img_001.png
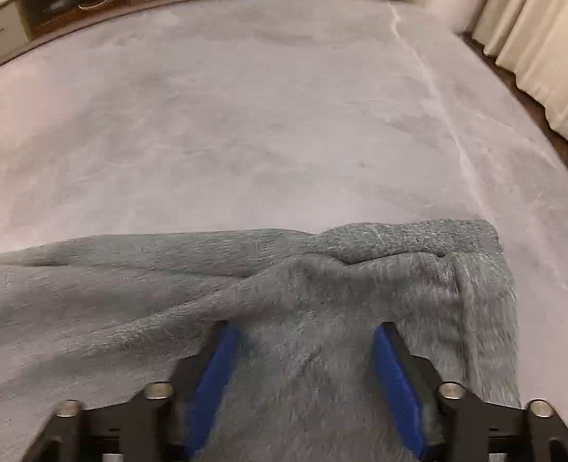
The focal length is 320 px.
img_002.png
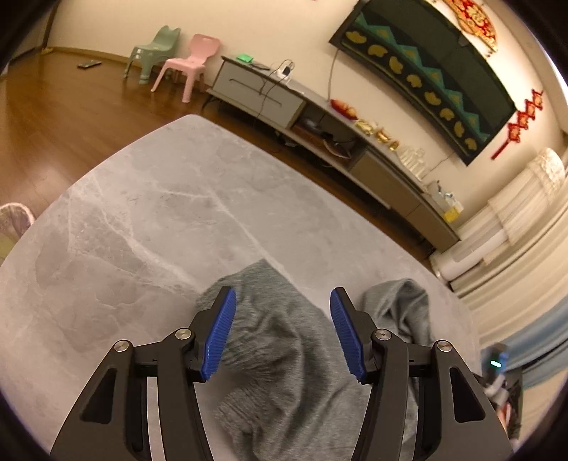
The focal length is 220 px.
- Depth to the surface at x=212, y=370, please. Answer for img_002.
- It's roughly 0.069 metres from the lens.
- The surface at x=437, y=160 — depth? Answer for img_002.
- It's 1.416 metres away.
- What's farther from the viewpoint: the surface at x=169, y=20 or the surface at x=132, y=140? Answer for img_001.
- The surface at x=169, y=20, by depth.
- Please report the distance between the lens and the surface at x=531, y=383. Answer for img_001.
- Depth: 0.138 metres.
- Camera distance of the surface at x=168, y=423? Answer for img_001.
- I'd estimate 0.067 metres.
